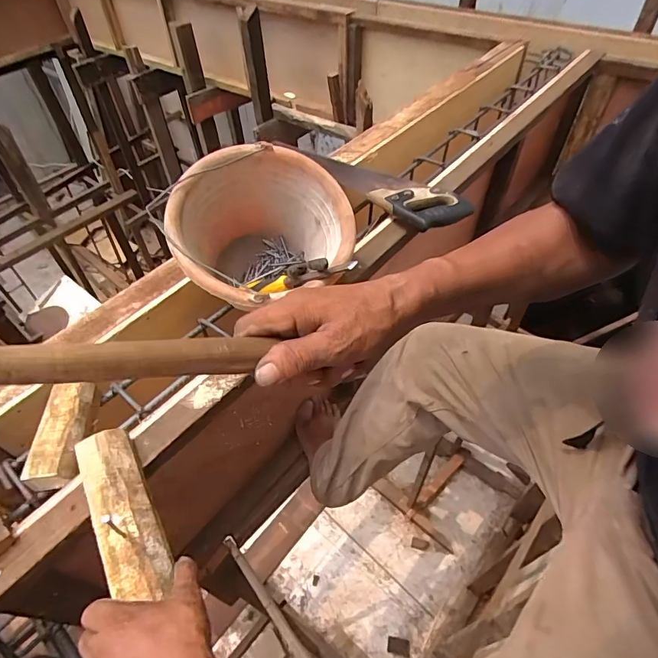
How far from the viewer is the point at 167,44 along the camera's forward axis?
225.5cm

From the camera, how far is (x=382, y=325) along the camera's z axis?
0.320 m

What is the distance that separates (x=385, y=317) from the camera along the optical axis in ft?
1.054

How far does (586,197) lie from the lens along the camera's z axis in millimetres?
366

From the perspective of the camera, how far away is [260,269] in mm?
718

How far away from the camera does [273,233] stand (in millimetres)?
736

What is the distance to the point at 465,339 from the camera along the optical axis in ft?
1.964

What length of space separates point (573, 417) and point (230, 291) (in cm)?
43.8

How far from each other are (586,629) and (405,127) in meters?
0.964

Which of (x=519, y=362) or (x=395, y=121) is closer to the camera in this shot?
(x=519, y=362)

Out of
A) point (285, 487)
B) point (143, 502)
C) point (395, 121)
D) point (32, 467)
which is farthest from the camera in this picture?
point (395, 121)

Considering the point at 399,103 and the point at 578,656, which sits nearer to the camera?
the point at 578,656

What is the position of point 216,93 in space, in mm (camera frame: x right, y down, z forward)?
(-585, -1225, 2190)

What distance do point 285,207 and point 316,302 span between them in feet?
1.462

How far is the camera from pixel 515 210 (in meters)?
1.449

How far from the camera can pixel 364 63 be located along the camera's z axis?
61.99 inches

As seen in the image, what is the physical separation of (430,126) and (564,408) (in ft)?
2.598

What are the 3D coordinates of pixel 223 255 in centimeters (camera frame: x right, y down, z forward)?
(-17.8, -12.3, 71.0)

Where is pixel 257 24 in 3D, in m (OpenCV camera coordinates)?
(-0.305, -1.286, 1.786)

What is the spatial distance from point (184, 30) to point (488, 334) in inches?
91.81

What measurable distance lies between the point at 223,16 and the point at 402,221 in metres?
1.896

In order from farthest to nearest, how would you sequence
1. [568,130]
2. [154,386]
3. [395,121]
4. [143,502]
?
[568,130]
[395,121]
[154,386]
[143,502]

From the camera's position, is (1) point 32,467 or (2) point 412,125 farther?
(2) point 412,125
